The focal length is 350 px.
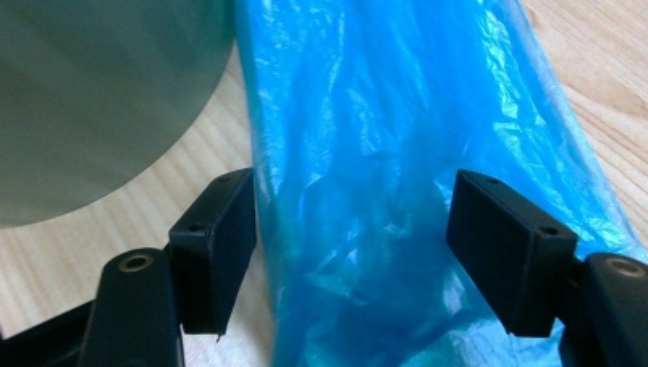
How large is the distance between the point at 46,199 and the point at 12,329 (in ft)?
0.138

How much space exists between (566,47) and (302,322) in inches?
5.43

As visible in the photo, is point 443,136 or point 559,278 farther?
point 443,136

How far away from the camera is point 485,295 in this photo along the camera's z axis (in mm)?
78

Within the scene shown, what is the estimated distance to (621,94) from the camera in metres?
0.128

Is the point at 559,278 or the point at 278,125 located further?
the point at 278,125

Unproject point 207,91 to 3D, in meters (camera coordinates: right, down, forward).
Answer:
(-0.042, -0.033, 0.126)

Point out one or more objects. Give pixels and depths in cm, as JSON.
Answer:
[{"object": "blue plastic bag", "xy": [380, 186], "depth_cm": 11.8}]

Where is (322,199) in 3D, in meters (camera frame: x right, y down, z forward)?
(-0.001, 0.005, 0.115)

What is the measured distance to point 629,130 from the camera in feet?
0.406

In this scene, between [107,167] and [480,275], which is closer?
[480,275]

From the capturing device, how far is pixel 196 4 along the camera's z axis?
102mm

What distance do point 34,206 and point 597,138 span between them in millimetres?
187

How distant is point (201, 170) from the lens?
4.79 inches

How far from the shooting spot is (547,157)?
120mm

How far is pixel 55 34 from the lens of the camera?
0.069 m

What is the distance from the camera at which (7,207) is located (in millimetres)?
102
